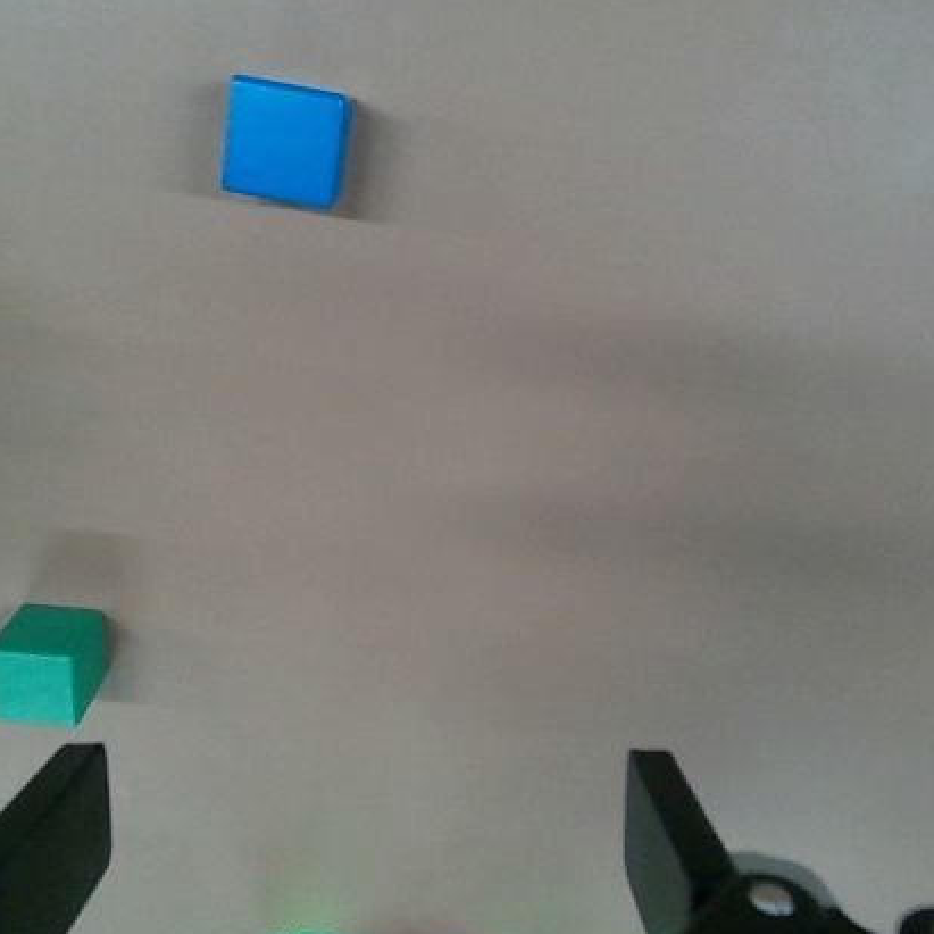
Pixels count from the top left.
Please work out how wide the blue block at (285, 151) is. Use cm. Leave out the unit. 5.3
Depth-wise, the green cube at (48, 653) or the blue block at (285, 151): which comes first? blue block
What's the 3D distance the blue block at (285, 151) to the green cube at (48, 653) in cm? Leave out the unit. 30.6
